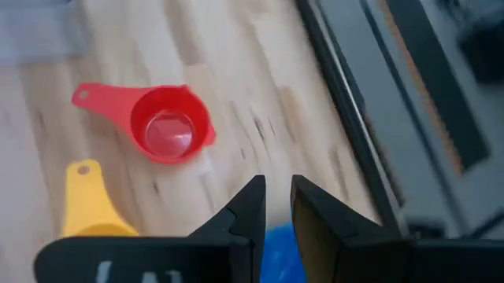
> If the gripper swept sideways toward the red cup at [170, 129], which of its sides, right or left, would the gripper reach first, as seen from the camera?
right
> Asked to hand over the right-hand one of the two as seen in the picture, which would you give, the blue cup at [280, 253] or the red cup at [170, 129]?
the blue cup
